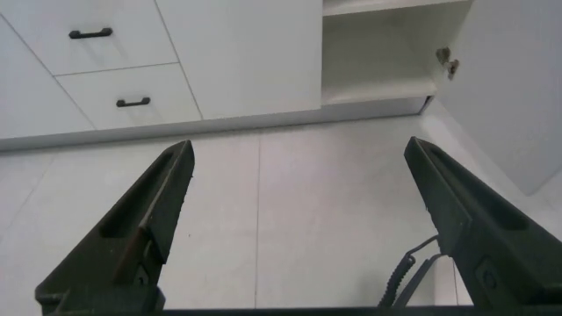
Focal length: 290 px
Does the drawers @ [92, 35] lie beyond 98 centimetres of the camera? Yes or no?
no
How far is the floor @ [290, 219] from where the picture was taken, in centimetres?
79.8 centimetres
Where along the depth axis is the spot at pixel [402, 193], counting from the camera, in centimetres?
82.1 centimetres
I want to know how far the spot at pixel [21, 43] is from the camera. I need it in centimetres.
71.6 centimetres
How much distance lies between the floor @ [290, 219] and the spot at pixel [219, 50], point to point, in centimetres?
49.4 centimetres
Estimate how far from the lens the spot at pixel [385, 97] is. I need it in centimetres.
89.1 centimetres
